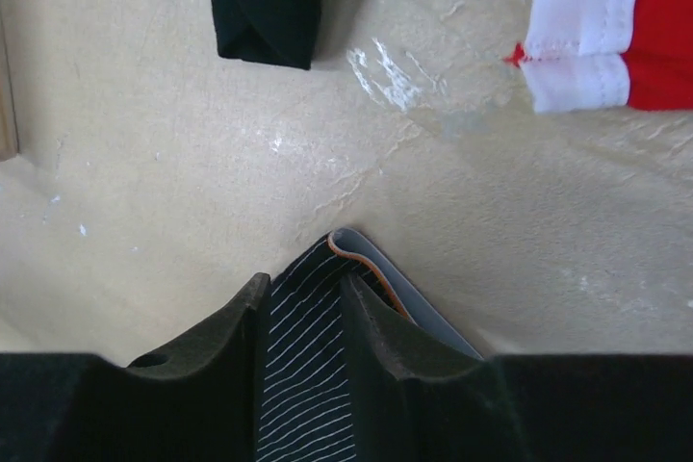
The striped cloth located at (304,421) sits 7.8 cm from the gripper's fingertips.
